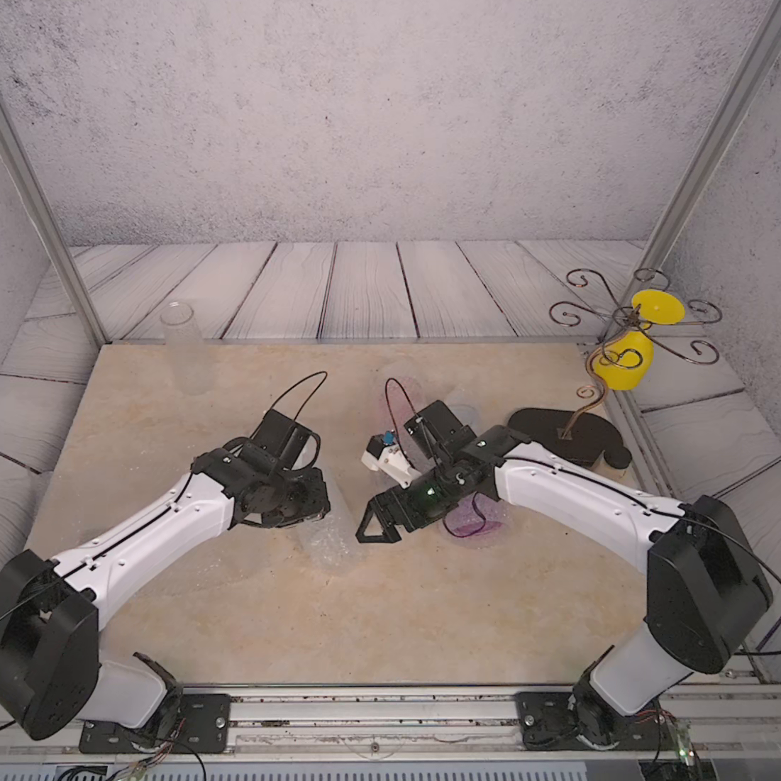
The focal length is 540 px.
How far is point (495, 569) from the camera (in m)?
0.892
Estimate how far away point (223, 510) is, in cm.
56.2
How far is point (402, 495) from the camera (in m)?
0.744
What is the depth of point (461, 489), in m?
0.665
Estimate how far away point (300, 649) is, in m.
0.815
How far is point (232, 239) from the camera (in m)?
1.081
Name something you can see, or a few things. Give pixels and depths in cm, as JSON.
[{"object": "clear glass vase", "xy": [189, 355], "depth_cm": 118.8}, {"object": "black wire glass stand", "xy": [626, 334], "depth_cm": 84.3}, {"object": "yellow plastic wine glass", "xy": [622, 365], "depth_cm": 74.7}]
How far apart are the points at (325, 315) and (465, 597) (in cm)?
65.5
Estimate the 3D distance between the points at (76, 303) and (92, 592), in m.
0.862
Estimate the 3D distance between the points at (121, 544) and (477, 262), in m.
0.905
